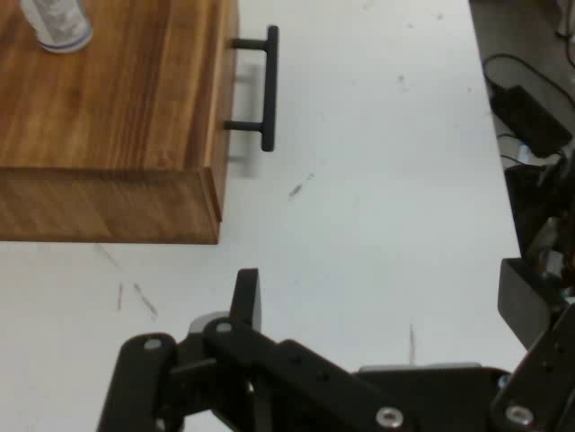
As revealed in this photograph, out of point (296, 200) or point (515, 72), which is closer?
point (296, 200)

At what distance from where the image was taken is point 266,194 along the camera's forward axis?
24.04 inches

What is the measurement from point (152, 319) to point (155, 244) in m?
0.083

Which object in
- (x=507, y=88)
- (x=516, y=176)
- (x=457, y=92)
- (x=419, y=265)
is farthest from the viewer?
(x=507, y=88)

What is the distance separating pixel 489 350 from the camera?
52.0 cm

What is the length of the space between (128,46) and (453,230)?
1.270 ft

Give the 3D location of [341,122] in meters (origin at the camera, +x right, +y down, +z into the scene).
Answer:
(0.066, -0.114, 0.671)

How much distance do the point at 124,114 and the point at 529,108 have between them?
1.075 metres

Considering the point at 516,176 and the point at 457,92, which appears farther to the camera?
the point at 516,176

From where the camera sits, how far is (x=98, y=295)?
21.35 inches

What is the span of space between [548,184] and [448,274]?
1.776ft

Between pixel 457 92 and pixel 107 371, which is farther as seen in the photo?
pixel 457 92

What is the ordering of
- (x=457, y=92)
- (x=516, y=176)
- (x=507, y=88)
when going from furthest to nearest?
(x=507, y=88) → (x=516, y=176) → (x=457, y=92)

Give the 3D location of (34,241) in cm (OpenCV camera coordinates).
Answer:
(-26.4, 2.8, 57.1)

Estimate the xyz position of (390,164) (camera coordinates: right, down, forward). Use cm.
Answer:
(12.0, -6.0, 63.7)

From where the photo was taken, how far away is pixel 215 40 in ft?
1.851

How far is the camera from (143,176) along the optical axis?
473mm

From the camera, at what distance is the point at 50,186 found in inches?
19.20

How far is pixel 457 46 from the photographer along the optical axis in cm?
73.4

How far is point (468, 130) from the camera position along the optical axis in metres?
0.660

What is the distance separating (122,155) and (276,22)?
14.95 inches

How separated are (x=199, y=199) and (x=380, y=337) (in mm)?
218

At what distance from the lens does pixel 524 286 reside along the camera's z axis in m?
0.165
